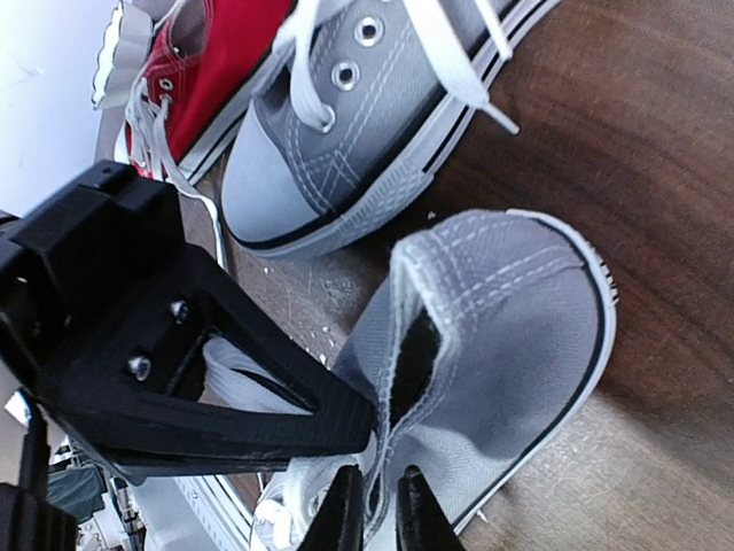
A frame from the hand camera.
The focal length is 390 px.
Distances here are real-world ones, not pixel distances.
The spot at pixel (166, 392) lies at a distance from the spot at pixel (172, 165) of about 18.4 cm.
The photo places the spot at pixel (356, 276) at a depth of 17.2 cm.
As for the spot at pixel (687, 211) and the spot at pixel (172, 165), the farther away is the spot at pixel (172, 165).
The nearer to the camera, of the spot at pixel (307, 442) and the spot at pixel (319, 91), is the spot at pixel (307, 442).
